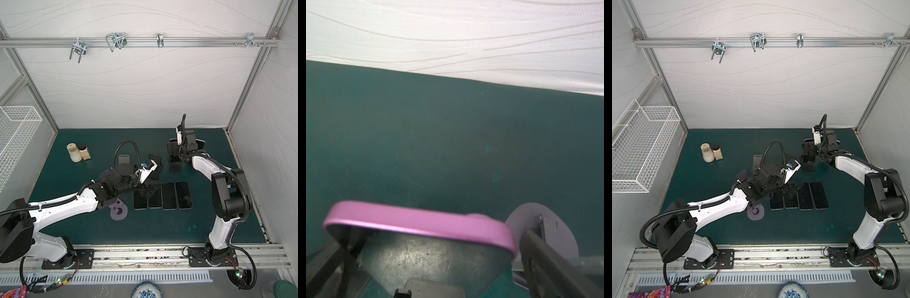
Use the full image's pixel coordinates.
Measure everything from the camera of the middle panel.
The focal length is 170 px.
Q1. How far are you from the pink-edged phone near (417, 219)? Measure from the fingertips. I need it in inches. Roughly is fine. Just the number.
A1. 2

